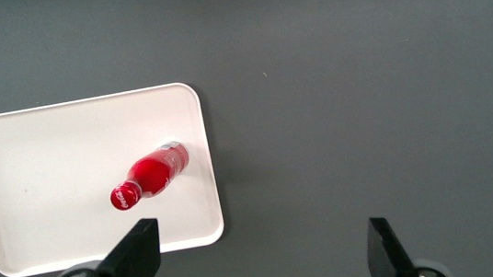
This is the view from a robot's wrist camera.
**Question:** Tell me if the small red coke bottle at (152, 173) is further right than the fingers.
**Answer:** No.

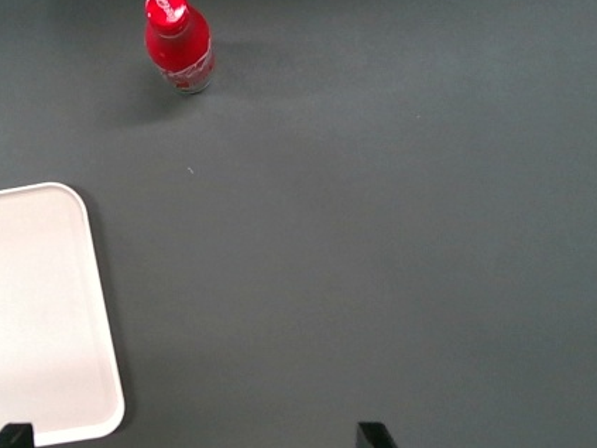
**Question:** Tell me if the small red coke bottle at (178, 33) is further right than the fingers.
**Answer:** No.

